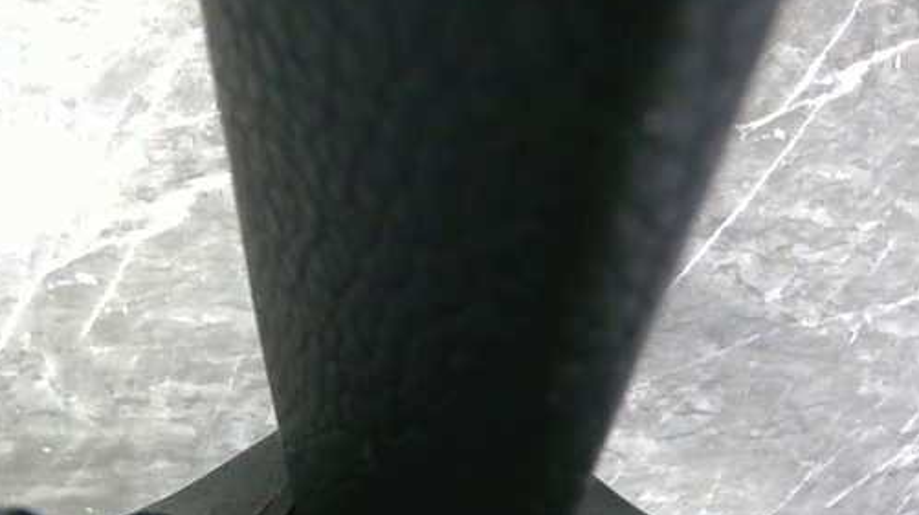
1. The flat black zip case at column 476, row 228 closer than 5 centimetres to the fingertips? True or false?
false
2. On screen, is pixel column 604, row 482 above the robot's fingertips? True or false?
false
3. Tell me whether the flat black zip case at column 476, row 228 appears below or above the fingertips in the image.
above
